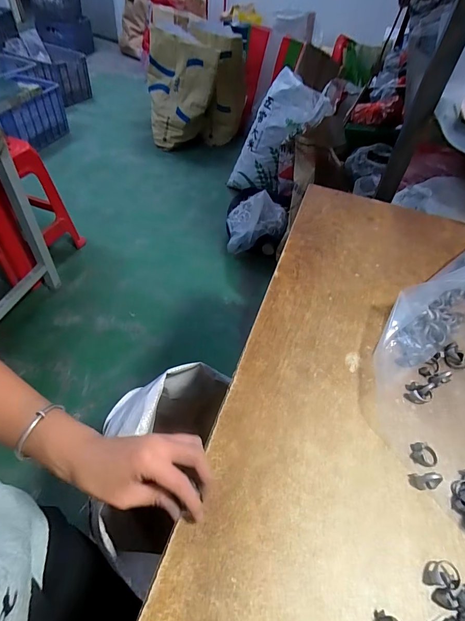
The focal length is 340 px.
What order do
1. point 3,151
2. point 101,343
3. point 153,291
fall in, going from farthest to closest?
point 153,291, point 101,343, point 3,151

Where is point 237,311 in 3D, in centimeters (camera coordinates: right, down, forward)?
(2.3, 0.5, 142.4)

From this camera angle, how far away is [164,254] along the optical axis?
1702mm

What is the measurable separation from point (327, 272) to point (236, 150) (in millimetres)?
2035

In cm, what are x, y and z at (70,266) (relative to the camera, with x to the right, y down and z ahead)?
(-75.3, -20.6, 157.0)

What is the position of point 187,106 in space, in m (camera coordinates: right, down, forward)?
(-0.289, -1.300, 2.158)

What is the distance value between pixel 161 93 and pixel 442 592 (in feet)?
8.26

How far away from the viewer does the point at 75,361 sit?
1328mm

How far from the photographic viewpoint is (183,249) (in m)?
1.75

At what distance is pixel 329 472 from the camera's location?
34.8cm

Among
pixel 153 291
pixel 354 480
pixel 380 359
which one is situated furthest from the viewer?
pixel 153 291

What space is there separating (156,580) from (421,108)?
78.9 cm

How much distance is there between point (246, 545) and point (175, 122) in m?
2.42

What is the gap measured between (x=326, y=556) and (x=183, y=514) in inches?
5.20

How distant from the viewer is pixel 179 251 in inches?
68.47

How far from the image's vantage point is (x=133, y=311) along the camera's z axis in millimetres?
1417

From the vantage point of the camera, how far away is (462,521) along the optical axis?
0.33 meters

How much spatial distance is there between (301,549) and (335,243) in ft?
1.47

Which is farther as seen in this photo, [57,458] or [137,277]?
[137,277]

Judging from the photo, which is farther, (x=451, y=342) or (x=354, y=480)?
(x=451, y=342)

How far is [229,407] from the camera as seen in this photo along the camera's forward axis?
384 millimetres

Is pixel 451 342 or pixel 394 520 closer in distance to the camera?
pixel 394 520

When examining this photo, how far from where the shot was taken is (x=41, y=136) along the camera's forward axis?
225.7 centimetres
